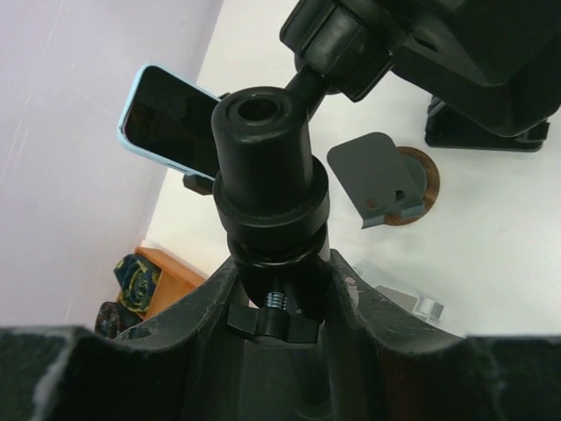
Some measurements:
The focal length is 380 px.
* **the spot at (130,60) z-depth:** 62.9 cm
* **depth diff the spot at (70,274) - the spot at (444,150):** 22.2 cm
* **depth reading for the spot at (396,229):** 42.9 cm
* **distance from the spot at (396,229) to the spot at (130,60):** 50.7 cm
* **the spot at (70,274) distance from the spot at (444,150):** 60.3 cm
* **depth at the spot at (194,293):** 10.0 cm
